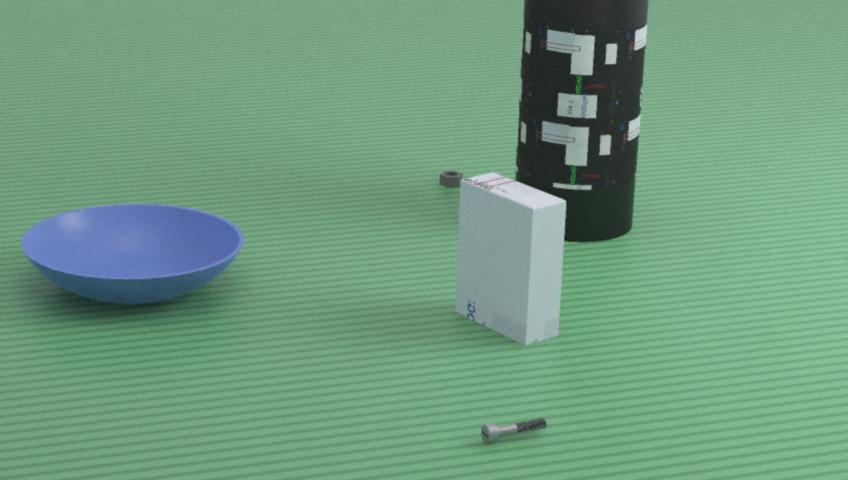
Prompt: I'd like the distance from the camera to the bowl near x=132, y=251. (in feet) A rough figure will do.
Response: 4 feet

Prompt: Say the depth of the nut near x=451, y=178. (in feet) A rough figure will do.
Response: 5 feet

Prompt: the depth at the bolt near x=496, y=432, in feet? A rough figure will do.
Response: 4 feet

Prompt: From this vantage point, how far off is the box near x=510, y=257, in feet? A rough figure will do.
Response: 4 feet

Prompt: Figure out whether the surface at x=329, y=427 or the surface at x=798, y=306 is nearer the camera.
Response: the surface at x=329, y=427

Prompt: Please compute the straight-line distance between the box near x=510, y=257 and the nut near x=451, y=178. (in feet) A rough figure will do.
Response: 1 foot

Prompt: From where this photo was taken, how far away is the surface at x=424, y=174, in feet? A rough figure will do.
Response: 5 feet

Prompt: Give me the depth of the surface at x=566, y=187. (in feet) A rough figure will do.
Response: 5 feet

